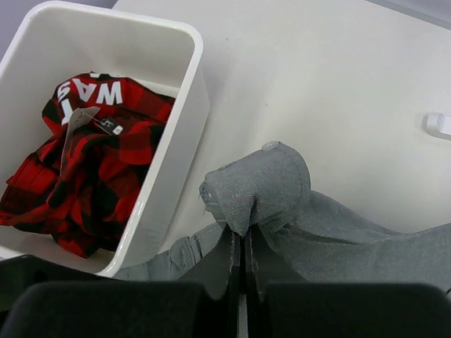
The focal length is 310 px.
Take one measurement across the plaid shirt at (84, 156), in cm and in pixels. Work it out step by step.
Real size ≈ 23.6 cm
Edge pixels: (52, 235), (117, 78)
Apparent size = √((117 - 52)² + (235 - 78)²) = 170 px
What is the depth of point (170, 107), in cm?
44.6
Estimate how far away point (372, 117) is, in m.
0.511
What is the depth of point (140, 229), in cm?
35.6
